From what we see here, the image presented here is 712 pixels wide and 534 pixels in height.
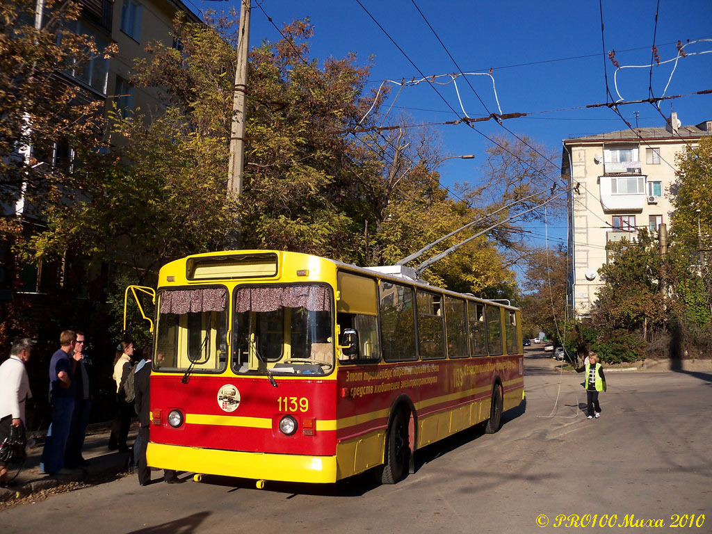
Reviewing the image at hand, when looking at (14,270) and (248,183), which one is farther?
(248,183)

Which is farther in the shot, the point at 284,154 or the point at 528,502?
the point at 284,154

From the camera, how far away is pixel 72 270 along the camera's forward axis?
1312cm

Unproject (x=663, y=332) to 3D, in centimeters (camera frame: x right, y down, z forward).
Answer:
(1976, 418, 4209)

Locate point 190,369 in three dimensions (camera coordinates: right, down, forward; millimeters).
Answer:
(-1965, 1220, 7797)

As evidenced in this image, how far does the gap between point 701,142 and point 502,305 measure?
129 ft

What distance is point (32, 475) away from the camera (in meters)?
8.20

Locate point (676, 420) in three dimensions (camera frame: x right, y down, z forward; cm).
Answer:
(792, 379, 1620)

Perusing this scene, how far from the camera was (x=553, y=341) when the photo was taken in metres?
52.2

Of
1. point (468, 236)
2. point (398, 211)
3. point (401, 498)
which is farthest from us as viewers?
point (468, 236)

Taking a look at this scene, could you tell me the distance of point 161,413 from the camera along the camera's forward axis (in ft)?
26.0

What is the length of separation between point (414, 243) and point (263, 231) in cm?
1004

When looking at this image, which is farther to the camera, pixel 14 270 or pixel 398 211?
pixel 398 211

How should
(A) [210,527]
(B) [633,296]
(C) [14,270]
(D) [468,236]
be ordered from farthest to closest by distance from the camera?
(B) [633,296] > (D) [468,236] > (C) [14,270] > (A) [210,527]

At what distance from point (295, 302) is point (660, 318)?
39937 millimetres

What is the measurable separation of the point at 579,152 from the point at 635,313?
17.6 m

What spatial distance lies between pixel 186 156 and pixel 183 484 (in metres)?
8.76

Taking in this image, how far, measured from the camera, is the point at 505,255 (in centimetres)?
4144

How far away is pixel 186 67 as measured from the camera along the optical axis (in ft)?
73.5

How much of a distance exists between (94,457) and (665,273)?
134 feet

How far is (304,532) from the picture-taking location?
6309 millimetres

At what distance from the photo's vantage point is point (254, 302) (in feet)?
25.1

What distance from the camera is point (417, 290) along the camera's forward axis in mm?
10055
